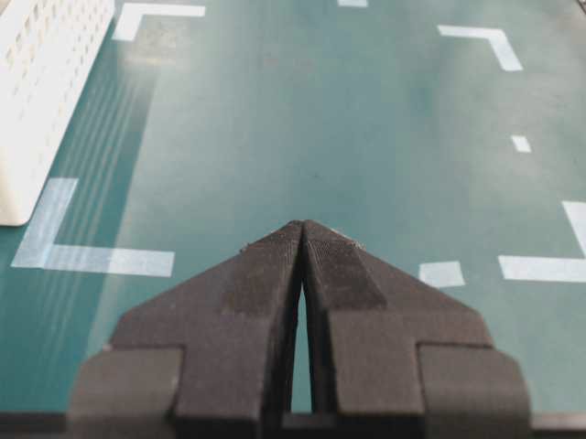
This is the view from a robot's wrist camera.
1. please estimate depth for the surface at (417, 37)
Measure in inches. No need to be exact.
21 inches
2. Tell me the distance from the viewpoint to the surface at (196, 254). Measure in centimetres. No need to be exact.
33 centimetres
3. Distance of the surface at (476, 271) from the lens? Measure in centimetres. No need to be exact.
34 centimetres
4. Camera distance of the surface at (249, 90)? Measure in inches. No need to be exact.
18 inches
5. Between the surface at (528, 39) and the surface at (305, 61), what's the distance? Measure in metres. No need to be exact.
0.22 metres
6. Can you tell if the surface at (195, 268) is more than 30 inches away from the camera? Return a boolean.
false
